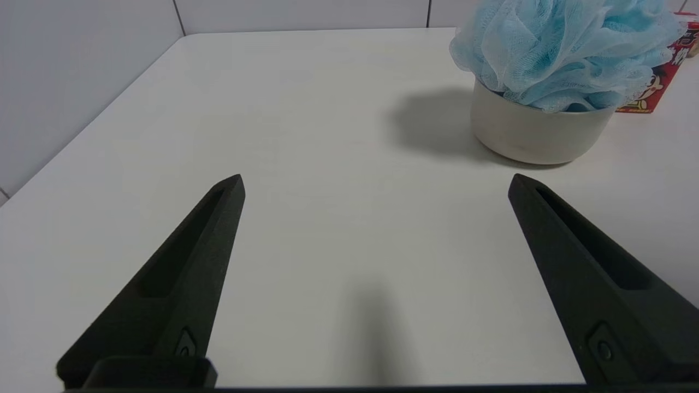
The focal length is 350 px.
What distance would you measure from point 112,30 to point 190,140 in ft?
0.677

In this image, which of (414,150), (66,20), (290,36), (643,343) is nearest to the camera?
(643,343)

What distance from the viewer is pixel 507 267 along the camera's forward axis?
217 millimetres

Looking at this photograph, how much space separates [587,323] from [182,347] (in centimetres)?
9.1

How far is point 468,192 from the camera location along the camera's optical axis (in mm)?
269

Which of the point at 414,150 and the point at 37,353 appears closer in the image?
the point at 37,353

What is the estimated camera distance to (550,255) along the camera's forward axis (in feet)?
0.316

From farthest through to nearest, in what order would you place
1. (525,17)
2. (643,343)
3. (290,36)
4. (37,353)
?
1. (290,36)
2. (525,17)
3. (37,353)
4. (643,343)

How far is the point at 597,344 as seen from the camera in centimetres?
7.8

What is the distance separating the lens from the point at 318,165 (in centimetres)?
30.3

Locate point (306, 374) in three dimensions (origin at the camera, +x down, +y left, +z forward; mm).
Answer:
(90, 20, 175)

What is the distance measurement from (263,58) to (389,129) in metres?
0.261

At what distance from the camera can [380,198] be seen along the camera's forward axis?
0.880ft

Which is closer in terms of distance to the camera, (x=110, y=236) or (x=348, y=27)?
(x=110, y=236)

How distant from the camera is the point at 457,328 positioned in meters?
0.189

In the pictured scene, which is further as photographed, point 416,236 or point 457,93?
point 457,93

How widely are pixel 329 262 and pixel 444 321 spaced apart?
0.252 ft

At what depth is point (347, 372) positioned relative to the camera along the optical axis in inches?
6.88

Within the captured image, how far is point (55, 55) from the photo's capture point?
33.6 centimetres

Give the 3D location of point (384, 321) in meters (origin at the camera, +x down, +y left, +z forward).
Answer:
(0.070, -0.021, 0.194)

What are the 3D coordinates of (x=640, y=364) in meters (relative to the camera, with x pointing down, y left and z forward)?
(0.032, -0.056, 0.066)

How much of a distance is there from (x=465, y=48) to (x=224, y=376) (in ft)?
0.888

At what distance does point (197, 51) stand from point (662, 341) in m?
0.597
